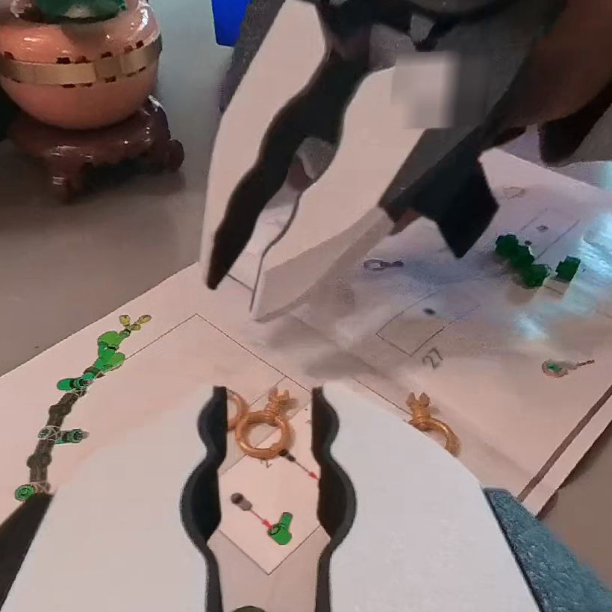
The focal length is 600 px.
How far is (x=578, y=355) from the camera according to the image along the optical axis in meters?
0.252

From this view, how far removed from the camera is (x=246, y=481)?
0.632ft

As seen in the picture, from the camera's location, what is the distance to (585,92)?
0.786ft

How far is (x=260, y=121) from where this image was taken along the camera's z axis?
0.212m

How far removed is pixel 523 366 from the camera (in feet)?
0.803

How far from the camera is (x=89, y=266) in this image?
10.91 inches
